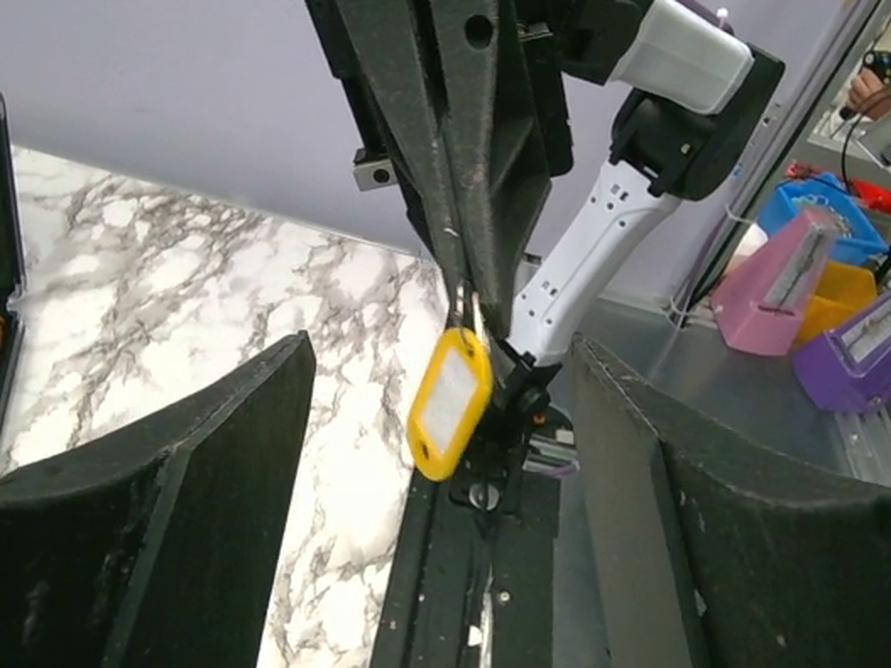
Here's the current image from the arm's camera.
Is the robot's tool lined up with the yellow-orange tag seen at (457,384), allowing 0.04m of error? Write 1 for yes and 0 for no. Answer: 1
